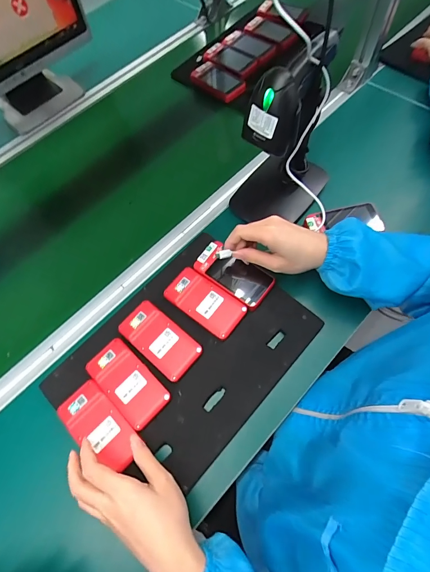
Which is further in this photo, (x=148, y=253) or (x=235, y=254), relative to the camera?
(x=148, y=253)

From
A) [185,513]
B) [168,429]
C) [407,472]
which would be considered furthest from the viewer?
[168,429]

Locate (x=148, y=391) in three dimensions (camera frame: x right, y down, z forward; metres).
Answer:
(-0.090, 0.144, 0.424)

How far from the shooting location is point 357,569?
0.222 meters

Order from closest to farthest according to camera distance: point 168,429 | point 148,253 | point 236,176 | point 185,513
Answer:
point 185,513
point 168,429
point 148,253
point 236,176

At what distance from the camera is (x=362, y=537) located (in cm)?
23.1

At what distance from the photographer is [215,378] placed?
0.441m

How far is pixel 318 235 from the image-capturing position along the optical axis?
0.436 m

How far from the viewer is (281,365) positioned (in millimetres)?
439

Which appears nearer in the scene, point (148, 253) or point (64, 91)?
point (148, 253)

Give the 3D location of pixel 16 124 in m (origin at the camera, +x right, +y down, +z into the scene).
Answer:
(-0.444, -0.362, 0.700)

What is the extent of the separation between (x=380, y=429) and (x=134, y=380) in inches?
11.84

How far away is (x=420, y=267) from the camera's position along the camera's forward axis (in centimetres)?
42.2

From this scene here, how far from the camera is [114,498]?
1.101ft

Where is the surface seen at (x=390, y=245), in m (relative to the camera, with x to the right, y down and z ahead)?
(0.239, -0.056, 0.425)

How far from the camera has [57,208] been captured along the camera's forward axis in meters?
0.844

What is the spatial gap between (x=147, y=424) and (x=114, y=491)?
86 millimetres

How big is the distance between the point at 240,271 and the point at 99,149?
553mm

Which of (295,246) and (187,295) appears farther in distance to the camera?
(187,295)

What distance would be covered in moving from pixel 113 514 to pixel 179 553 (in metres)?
0.079

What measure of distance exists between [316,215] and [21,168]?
64.7 cm

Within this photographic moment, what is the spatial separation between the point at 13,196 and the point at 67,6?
41.7 cm

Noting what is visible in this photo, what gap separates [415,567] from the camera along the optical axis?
0.159 m
